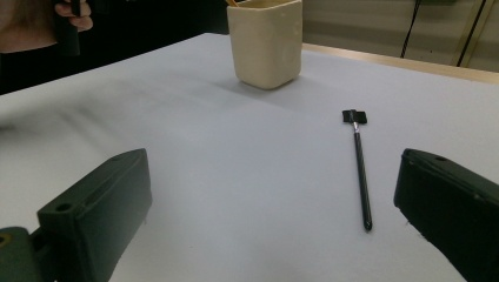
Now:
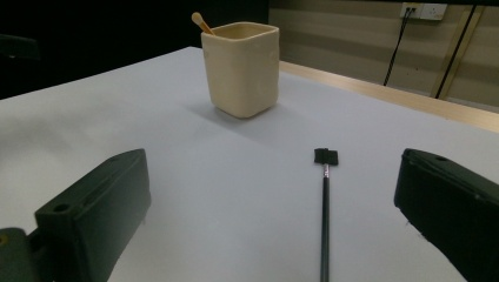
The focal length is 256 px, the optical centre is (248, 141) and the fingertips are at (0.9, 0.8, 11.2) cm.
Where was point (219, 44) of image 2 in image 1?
[245, 14]
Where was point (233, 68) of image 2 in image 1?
[260, 38]
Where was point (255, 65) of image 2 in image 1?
[280, 34]
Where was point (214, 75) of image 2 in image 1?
[240, 47]
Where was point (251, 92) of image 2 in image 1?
[276, 61]
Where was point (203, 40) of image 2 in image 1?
[228, 13]
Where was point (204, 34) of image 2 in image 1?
[229, 7]
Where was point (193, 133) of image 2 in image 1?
[221, 104]
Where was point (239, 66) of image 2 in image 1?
[266, 35]
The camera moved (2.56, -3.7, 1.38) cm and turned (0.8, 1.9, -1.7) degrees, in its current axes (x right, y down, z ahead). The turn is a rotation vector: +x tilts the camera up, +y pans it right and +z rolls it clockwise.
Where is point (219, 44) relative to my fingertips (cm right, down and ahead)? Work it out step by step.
In image 1: (245, 14)
Lens distortion: small
Corrected for the turn = (245, 14) rotated by (-0.8, -1.9, 1.7) degrees = (240, 18)
Shift in y = 18 − 44 = -26 px
Pixels from centre = 18 − 141 = -123 px
Depth = (focal length × move down − pixels from centre × move ahead) / shift = (256 × (-3.7) − (-123) × 1.38) / (-26) = (-947.2 − (-169.74)) / (-26) = -777.46 / (-26) = 29.9 cm
Right of the camera = (x − centre x) × depth / focal length = (219 − 248) × 29.9 / 256 = -3.4 cm
Down from the camera = (y − centre y) × depth / focal length = (44 − 141) × 29.9 / 256 = -11.3 cm
Offset = (right, down, depth) − fingertips = (-3.4, -11.3, 29.9) − (0.9, 0.8, 11.2) = (-4.3, -12.1, 18.7) cm
Would closing now pinch that exact spot? no
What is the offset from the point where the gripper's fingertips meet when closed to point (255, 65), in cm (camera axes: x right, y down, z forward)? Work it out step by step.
In image 1: (280, 34)
Lens distortion: small
Corrected for the turn = (280, 34) rotated by (-0.8, -1.9, 1.7) degrees = (274, 39)
Shift in y = 39 − 65 = -26 px
Pixels from centre = 39 − 141 = -102 px
Depth = (focal length × move down − pixels from centre × move ahead) / shift = (256 × (-3.7) − (-102) × 1.38) / (-26) = (-947.2 − (-140.76)) / (-26) = -806.44 / (-26) = 31.0 cm
Right of the camera = (x − centre x) × depth / focal length = (255 − 248) × 31.0 / 256 = 0.8 cm
Down from the camera = (y − centre y) × depth / focal length = (65 − 141) × 31.0 / 256 = -9.2 cm
Offset = (right, down, depth) − fingertips = (0.8, -9.2, 31.0) − (0.9, 0.8, 11.2) = (-0.1, -10.0, 19.8) cm
Would closing now pinch that exact spot? no
